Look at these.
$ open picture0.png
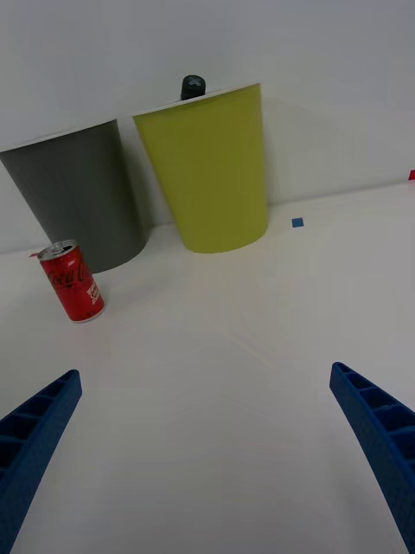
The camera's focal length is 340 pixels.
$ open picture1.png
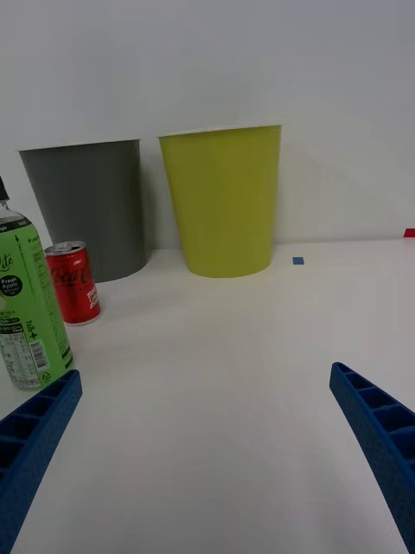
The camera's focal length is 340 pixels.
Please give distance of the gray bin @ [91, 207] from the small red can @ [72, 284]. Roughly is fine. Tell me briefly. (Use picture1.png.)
Estimated: 0.16 m.

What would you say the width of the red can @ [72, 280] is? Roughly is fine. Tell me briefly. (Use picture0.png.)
0.05 m or so.

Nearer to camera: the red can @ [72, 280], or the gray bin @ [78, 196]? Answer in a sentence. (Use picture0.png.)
The red can is nearer the lens.

